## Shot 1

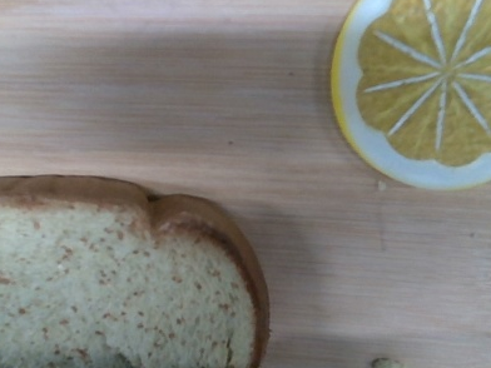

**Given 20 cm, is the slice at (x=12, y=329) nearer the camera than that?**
Yes.

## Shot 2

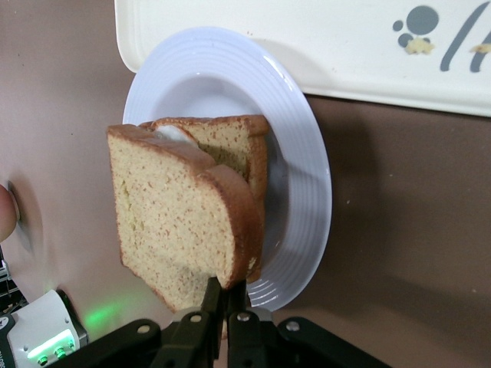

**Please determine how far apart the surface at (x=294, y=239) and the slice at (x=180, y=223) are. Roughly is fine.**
Approx. 7 cm.

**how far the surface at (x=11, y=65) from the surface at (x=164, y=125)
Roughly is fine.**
Approx. 52 cm.

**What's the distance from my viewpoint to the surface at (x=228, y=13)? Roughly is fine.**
Approx. 21 cm.

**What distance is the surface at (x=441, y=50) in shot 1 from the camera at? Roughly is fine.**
Approx. 12 cm.

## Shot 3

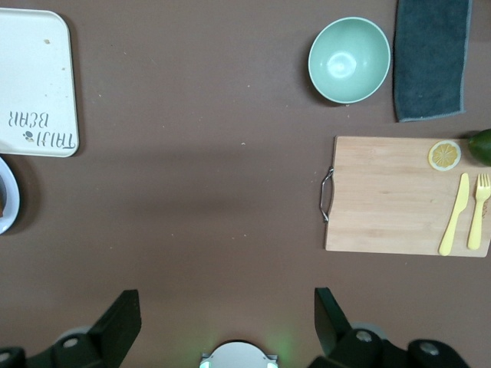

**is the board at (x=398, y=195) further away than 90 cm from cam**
No.

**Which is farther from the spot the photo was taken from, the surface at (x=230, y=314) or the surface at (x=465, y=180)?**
The surface at (x=230, y=314).

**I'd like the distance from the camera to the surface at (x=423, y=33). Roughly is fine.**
Approx. 51 cm.

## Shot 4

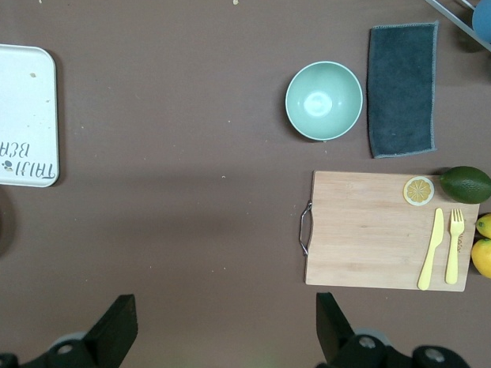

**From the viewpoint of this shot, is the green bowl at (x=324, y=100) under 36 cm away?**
No.

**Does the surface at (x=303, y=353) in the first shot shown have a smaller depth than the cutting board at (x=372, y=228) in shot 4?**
Yes.

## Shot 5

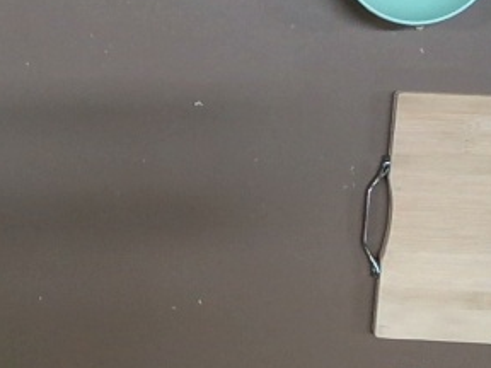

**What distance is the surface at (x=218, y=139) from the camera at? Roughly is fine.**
Approx. 60 cm.

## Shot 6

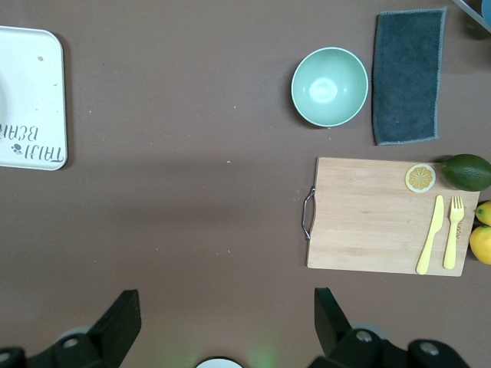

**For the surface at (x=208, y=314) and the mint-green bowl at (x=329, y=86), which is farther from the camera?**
The surface at (x=208, y=314).

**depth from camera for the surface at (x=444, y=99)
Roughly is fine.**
Approx. 56 cm.

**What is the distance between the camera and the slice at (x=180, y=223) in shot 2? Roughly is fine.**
Approx. 16 cm.

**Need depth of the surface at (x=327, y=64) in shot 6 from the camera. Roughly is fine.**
Approx. 54 cm.

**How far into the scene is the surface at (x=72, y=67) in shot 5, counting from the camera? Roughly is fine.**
Approx. 59 cm.

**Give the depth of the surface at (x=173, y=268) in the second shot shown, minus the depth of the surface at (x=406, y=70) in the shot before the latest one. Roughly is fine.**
-41 cm.

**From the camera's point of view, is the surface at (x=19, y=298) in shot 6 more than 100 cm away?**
No.

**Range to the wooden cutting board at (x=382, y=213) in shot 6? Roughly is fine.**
Approx. 60 cm.

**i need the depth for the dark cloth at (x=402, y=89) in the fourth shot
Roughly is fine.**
Approx. 57 cm.

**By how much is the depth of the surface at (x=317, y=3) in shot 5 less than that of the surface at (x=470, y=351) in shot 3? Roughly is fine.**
10 cm.

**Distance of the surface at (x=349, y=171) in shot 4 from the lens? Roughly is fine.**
Approx. 60 cm.

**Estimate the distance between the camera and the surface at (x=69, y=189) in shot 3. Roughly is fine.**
Approx. 62 cm.

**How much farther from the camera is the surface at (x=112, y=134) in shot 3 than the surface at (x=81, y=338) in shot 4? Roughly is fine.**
47 cm.

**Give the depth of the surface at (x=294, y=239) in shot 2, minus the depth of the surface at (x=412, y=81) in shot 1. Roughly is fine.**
6 cm.

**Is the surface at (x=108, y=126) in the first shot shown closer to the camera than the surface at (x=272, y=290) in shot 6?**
Yes.

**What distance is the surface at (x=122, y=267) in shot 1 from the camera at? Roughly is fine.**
Approx. 13 cm.

